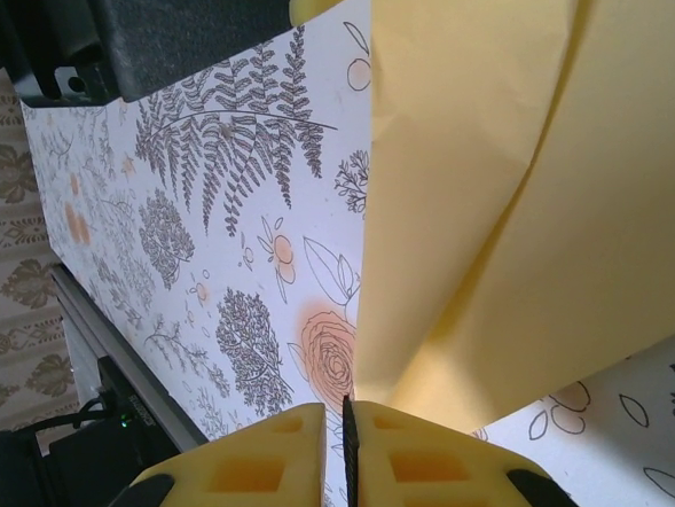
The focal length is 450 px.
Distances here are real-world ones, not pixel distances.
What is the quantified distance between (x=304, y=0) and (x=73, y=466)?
14.21 inches

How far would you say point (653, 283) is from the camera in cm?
7.6

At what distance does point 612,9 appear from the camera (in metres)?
0.071

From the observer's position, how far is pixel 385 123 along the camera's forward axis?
105 millimetres

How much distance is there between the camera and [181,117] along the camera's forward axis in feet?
0.633

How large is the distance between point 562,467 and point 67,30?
0.134 meters

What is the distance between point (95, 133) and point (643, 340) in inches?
12.45

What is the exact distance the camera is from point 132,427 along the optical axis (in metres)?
0.347

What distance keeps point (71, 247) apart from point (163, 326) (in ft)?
0.746

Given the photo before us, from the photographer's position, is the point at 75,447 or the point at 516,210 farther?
the point at 75,447

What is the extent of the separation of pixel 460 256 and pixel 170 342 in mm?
228

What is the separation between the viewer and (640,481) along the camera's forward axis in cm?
8.5

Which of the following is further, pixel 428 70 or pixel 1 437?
pixel 1 437

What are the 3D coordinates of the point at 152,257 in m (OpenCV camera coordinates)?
(-0.109, 0.002, 0.262)

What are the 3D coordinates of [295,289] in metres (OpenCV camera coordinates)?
(-0.015, 0.013, 0.158)

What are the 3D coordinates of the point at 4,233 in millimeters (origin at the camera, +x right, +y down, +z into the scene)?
(-399, -24, 524)

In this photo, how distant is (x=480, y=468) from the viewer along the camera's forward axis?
6.4cm

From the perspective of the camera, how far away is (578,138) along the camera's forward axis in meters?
0.079

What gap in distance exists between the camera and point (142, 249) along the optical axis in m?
0.273

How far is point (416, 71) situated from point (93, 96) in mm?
67

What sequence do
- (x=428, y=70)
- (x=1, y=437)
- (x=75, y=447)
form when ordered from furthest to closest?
(x=75, y=447) → (x=1, y=437) → (x=428, y=70)

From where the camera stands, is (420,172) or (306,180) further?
(306,180)

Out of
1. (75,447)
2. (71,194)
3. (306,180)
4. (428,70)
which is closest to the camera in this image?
(428,70)
